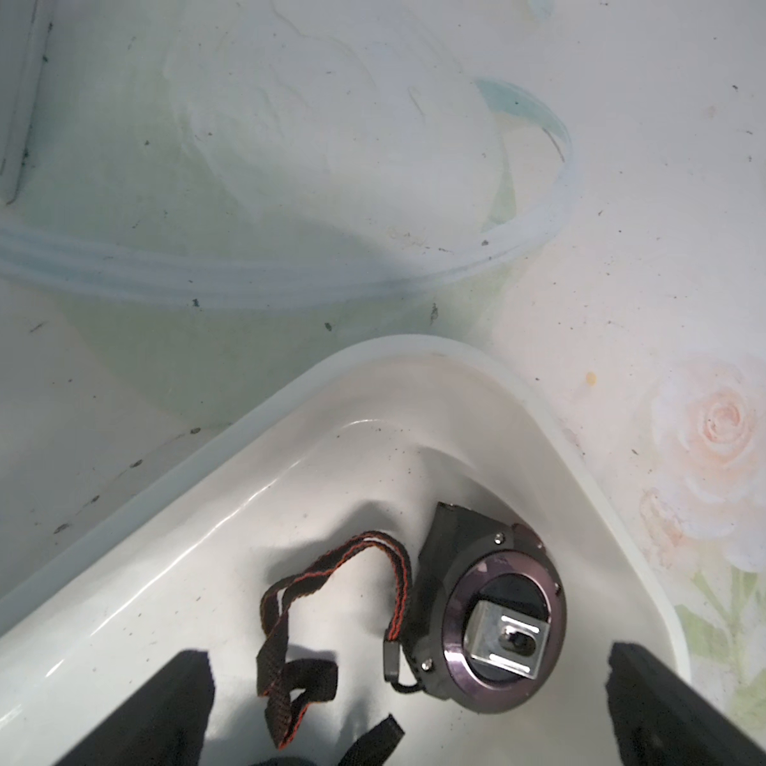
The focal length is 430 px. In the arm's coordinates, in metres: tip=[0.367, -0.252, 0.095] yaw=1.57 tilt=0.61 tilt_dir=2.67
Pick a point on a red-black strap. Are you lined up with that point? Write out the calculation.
Red-black strap: at (402, 576)
Spot straight below the gripper: (349, 563)
Error right in the image ≈ 0.017 m
Error up in the image ≈ -0.003 m
Image right, in the arm's axes = (cos(yaw), sin(yaw)) = (cos(1.57), sin(1.57)) = (0.001, 1.000)
Image up, in the arm's axes = (-sin(yaw), cos(yaw)) = (-1.000, 0.001)
Move = error right · image right + error up · image up = 0.017 · (0.001, 1.000) + (-0.003) · (-1.000, 0.001) = (0.003, 0.017) m
Target = tip + move = (0.367, -0.252) + (0.003, 0.017) = (0.370, -0.235) m
Distance to move = √(0.003² + 0.017²) = 0.017 m
Lined up (within 0.02 m)? 0.017 < 0.02, so yes
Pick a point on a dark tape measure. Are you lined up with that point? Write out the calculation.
Dark tape measure: at (485, 611)
Spot straight below the gripper: (349, 563)
Error right in the image ≈ 0.042 m
Error up in the image ≈ -0.012 m
Image right, in the arm's axes = (cos(yaw), sin(yaw)) = (cos(1.57), sin(1.57)) = (0.001, 1.000)
Image up, in the arm's axes = (-sin(yaw), cos(yaw)) = (-1.000, 0.001)
Move = error right · image right + error up · image up = 0.042 · (0.001, 1.000) + (-0.012) · (-1.000, 0.001) = (0.012, 0.042) m
Target = tip + move = (0.367, -0.252) + (0.012, 0.042) = (0.379, -0.210) m
Distance to move = √(0.012² + 0.042²) = 0.044 m
Lined up (within 0.02 m)? 0.044 ≥ 0.02, so no
